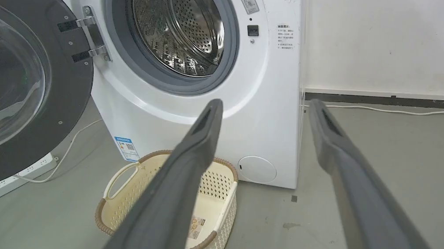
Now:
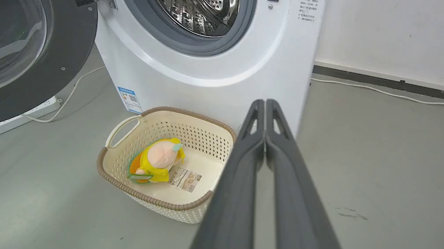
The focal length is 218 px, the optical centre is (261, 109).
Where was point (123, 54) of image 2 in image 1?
[119, 103]
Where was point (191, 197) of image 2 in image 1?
[195, 243]
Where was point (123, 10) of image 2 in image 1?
[117, 61]
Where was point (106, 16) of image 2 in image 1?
[101, 68]
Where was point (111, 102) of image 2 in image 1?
[109, 152]
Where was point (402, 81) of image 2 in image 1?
[393, 96]
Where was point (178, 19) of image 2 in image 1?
[171, 65]
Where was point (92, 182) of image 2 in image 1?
[91, 237]
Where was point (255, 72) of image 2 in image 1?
[246, 103]
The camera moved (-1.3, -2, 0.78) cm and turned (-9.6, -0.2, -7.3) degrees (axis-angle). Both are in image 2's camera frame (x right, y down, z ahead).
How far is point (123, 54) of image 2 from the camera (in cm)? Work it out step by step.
Match in image 1: (119, 103)
Lens distortion: small
Without the rotation = (119, 103) rotated by (9.6, 0.2, 7.3) degrees = (121, 47)
Disparity in y = 47 − 54 = -7 px, too small to triangulate
Estimated depth ≈ 61.3 cm
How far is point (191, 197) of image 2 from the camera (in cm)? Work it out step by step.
Match in image 1: (195, 243)
Lens distortion: small
Without the rotation = (195, 243) rotated by (9.6, 0.2, 7.3) degrees = (188, 189)
Disparity in y = 189 − 197 = -8 px, too small to triangulate
Estimated depth ≈ 59.6 cm
